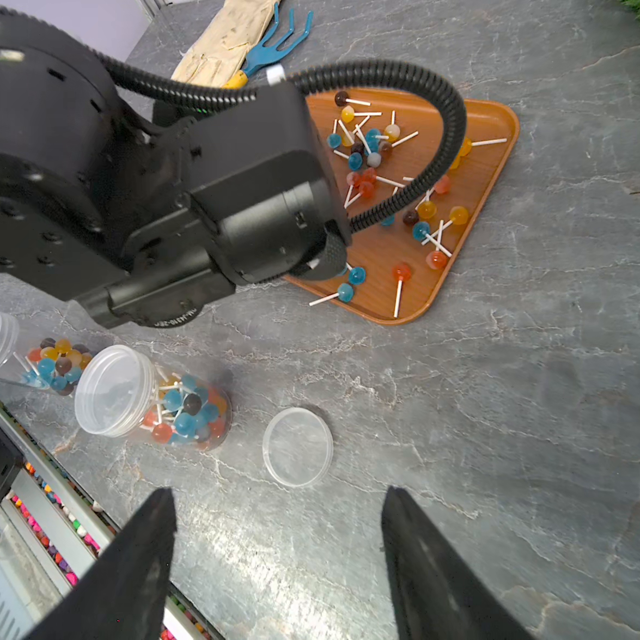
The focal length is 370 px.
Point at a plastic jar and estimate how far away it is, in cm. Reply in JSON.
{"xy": [136, 400], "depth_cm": 23.5}
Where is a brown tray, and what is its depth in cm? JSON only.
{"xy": [383, 246], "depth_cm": 33.0}
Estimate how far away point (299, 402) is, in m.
0.309
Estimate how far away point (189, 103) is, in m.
0.157
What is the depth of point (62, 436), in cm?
40.0
